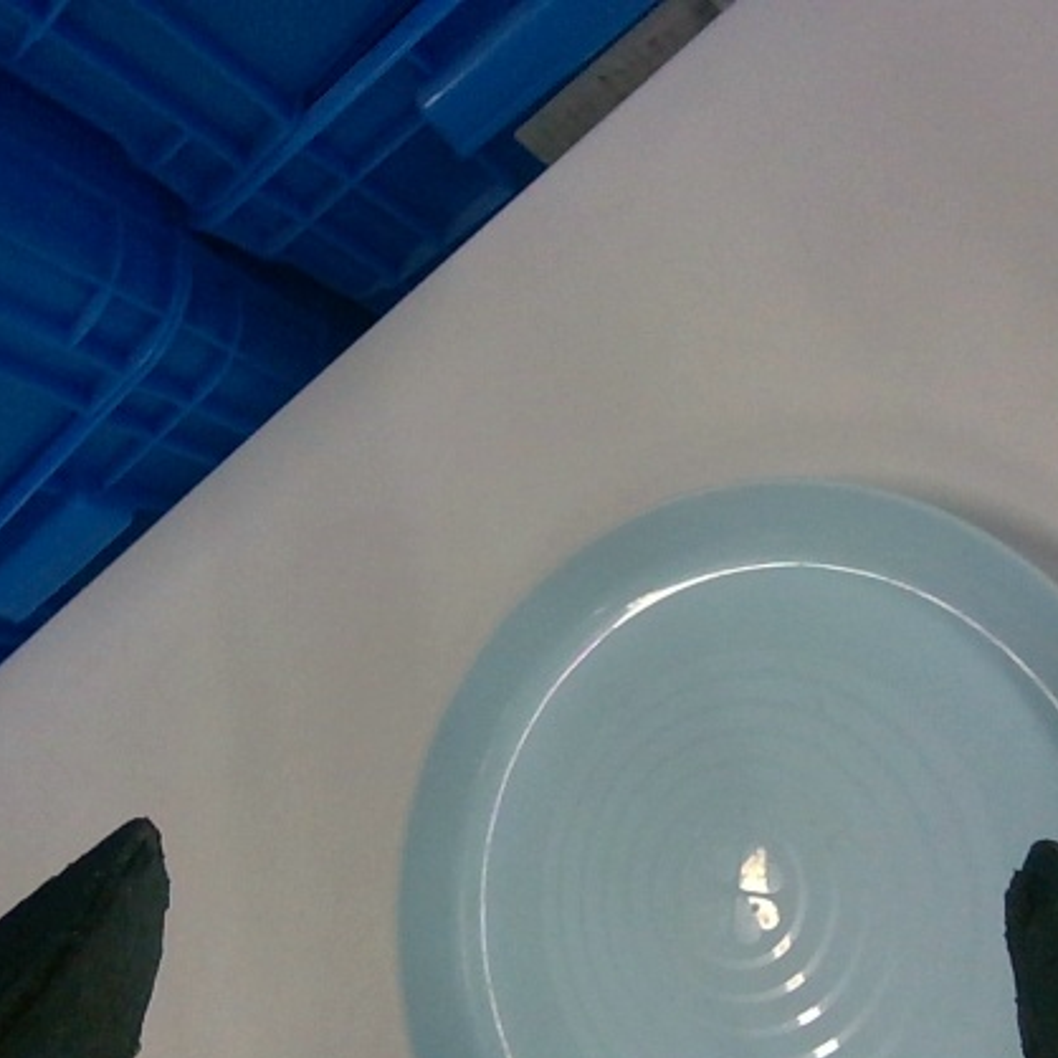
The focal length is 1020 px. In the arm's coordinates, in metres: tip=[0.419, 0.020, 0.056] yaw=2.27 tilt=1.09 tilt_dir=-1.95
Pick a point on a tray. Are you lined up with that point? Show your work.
Tray: at (806, 864)
Where the gripper would land, going straight down: (1012, 948)
Error right in the image ~ -0.040 m
Error up in the image ~ 0.019 m
Image right, in the arm's axes = (cos(yaw), sin(yaw)) = (cos(2.27), sin(2.27)) = (-0.644, 0.765)
Image up, in the arm's axes = (-sin(yaw), cos(yaw)) = (-0.765, -0.644)
Move = error right * image right + error up * image up = -0.040 * (-0.644, 0.765) + 0.019 * (-0.765, -0.644) = (0.011, -0.043) m
New position = tip + move = (0.419, 0.020) + (0.011, -0.043) = (0.430, -0.023) m
Distance to move = sqrt(0.011**2 + (-0.043)**2) = 0.044 m
Lined up (within 0.02 m)? 0.044 >= 0.02, so no
